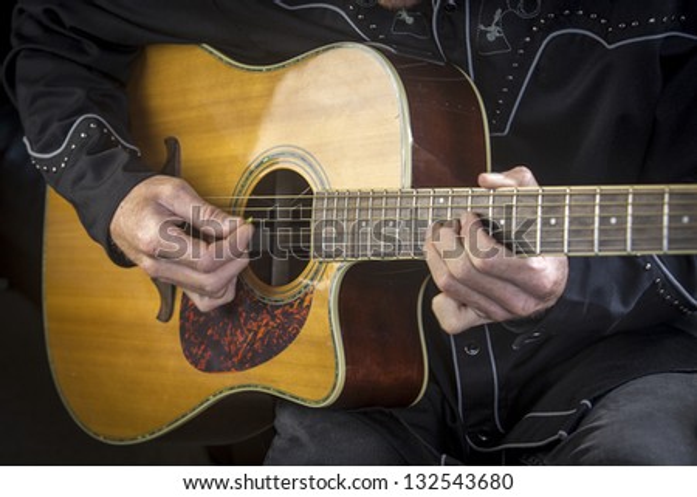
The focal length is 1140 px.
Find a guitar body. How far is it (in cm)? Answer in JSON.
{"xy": [274, 293], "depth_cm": 99.4}
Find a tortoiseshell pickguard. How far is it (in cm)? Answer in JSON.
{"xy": [240, 330], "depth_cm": 100.9}
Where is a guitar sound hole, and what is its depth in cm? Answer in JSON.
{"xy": [279, 226], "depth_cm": 99.5}
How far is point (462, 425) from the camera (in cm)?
101.3
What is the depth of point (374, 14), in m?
1.020
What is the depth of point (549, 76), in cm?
98.0
